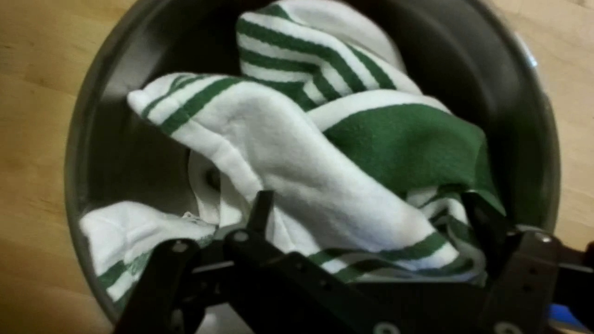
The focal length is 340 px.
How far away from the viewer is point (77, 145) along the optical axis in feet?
0.475

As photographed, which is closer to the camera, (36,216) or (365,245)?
(365,245)

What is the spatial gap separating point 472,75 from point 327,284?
15.1 centimetres

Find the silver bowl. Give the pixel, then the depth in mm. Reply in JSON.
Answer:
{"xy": [545, 153], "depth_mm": 159}

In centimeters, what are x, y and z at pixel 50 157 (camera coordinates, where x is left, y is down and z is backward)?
(18.2, -0.8, -24.9)

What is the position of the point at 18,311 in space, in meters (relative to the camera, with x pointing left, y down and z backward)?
(0.209, 0.107, -0.255)

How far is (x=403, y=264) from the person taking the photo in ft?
0.468

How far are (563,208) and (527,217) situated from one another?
0.155 meters

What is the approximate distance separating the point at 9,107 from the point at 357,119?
0.827 ft

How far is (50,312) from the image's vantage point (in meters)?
0.256

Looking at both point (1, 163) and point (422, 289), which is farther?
point (1, 163)

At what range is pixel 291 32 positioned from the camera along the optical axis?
16.3cm

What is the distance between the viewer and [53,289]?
10.05 inches

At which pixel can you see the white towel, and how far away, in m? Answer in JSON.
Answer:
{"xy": [297, 153], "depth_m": 0.146}

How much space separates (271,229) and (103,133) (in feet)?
0.293

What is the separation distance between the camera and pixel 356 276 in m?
0.151

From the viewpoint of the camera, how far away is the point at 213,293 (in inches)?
4.51

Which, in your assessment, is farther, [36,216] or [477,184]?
[36,216]

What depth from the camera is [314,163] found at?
0.143m
